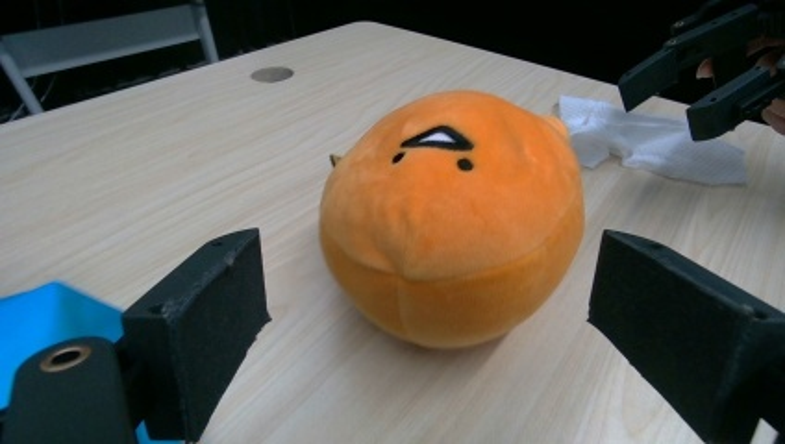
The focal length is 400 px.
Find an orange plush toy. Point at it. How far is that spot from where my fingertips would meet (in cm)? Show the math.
Where the fingertips would meet: at (428, 245), depth ≈ 11.2 cm
Orange plush toy: at (450, 217), depth ≈ 14.0 cm
Ahead = object depth − fingertip depth = 14.0 − 11.2 = 2.8 cm
Right of the fingertips ≈ 1.0 cm
Down from the fingertips ≈ -0.8 cm
Straight-line distance = √(ahead² + right² + down²) = √(2.8² + 1.0² + (-0.8)²) = 3.1 cm
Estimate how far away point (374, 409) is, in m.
0.18
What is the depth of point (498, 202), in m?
0.14
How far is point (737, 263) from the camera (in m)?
0.25
